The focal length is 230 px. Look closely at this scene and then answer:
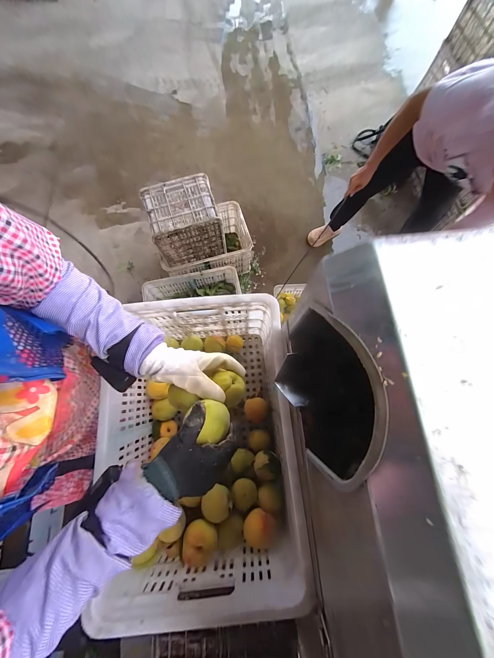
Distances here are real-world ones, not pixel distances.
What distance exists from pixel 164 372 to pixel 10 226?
23.9 centimetres

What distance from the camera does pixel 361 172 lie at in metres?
1.021

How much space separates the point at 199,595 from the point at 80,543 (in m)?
0.283

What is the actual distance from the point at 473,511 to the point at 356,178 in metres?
1.225

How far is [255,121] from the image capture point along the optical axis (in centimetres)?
205.4

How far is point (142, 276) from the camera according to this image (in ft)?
5.550

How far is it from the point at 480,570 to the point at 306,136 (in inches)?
105.72

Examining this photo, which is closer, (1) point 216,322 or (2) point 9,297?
(2) point 9,297

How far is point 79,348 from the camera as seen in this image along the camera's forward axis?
1.411 feet

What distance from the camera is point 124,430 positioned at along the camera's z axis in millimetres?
495

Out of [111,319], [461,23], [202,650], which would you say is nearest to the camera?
[111,319]

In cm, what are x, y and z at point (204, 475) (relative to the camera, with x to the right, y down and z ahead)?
(-5.7, 19.7, 31.4)

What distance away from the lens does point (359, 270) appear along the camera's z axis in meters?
0.194

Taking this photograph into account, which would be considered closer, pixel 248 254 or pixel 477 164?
pixel 477 164

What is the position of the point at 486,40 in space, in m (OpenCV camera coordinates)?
(1.353, -1.628, 1.325)

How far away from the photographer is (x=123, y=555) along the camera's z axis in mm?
263

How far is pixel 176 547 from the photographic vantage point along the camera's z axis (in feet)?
1.583

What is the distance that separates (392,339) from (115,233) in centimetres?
204.9

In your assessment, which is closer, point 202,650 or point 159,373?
point 159,373

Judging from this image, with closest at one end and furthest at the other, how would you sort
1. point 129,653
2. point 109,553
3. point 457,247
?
point 457,247 → point 109,553 → point 129,653

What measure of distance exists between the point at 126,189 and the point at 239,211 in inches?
40.82

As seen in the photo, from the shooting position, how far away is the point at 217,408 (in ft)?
1.177

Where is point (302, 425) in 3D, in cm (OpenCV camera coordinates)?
(8.7, 15.1, 36.6)
